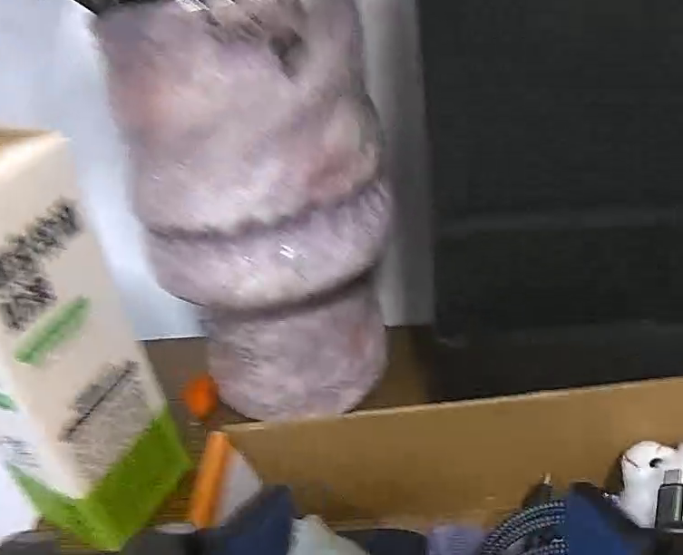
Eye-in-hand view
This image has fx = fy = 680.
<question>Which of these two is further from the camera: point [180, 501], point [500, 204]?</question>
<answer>Point [180, 501]</answer>
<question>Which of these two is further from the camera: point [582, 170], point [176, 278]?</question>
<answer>Point [176, 278]</answer>
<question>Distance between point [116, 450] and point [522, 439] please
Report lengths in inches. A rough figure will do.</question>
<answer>7 inches</answer>
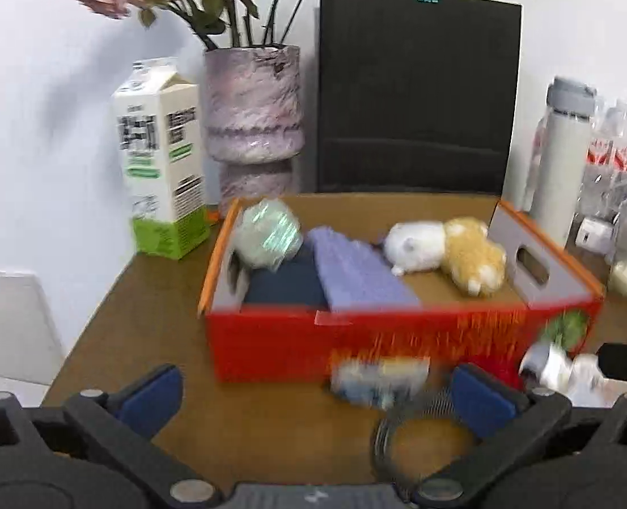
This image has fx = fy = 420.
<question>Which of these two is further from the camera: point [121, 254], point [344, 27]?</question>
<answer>Point [121, 254]</answer>
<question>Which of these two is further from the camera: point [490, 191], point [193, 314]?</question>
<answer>Point [490, 191]</answer>
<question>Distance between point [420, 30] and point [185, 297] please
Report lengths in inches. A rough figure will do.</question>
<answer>16 inches</answer>
